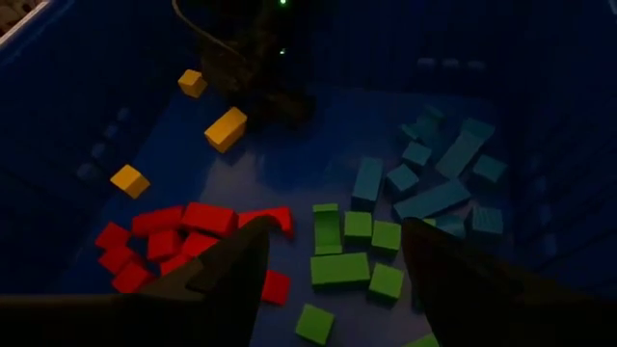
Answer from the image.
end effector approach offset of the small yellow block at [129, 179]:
28.7 cm
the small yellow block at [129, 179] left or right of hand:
Left
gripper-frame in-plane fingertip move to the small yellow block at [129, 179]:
Left 25.1 cm, down 8.9 cm
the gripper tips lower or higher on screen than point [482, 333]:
Higher
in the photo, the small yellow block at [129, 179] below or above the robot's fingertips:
Above
